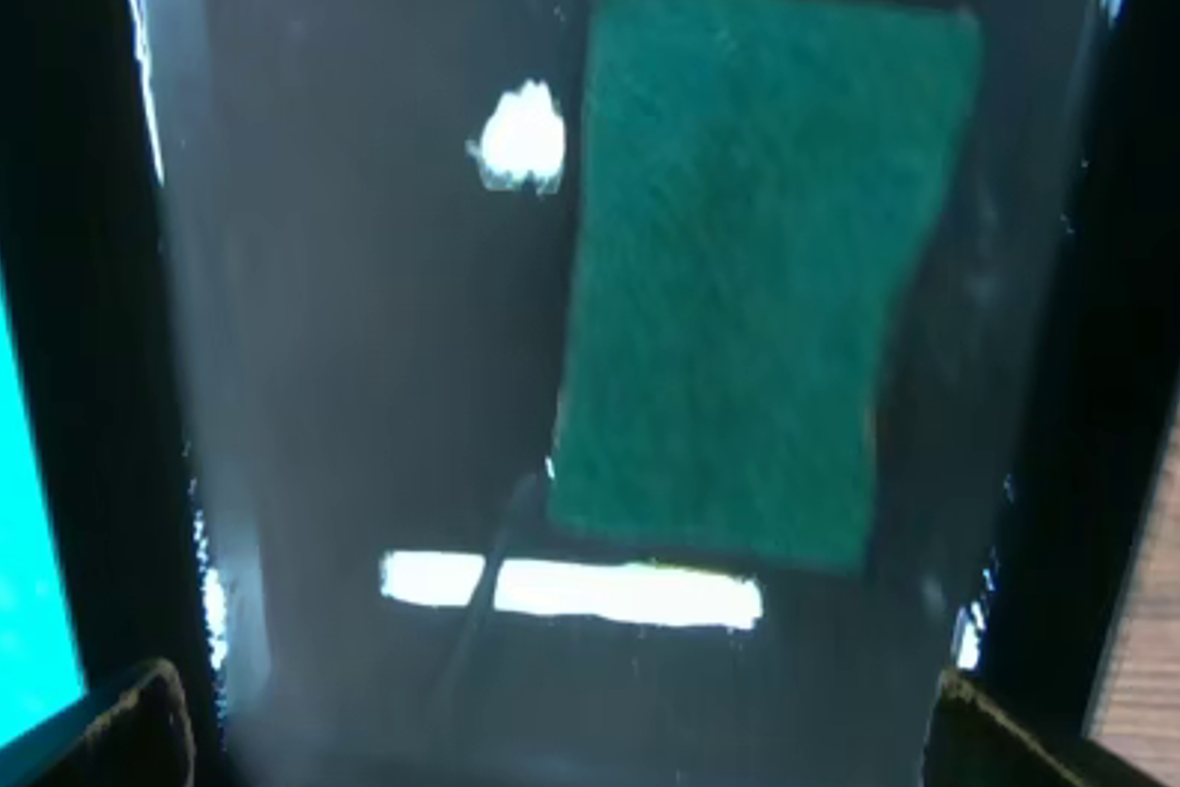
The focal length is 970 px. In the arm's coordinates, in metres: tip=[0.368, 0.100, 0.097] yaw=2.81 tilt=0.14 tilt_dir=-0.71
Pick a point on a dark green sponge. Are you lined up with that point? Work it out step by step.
Dark green sponge: at (776, 99)
Going straight down, the gripper lands at: (624, 349)
Gap right in the image ≈ 0.025 m
Gap up in the image ≈ 0.048 m
Image right, in the arm's axes = (cos(yaw), sin(yaw)) = (cos(2.81), sin(2.81)) = (-0.946, 0.326)
Image up, in the arm's axes = (-sin(yaw), cos(yaw)) = (-0.326, -0.946)
Move = gap right × image right + gap up × image up = 0.025 × (-0.946, 0.326) + 0.048 × (-0.326, -0.946) = (-0.039, -0.037) m
Target = tip + move = (0.368, 0.100) + (-0.039, -0.037) = (0.329, 0.063) m
Distance to move = √((-0.039)² + (-0.037)²) = 0.054 m
Lined up (within 0.02 m)? 0.054 ≥ 0.02, so no
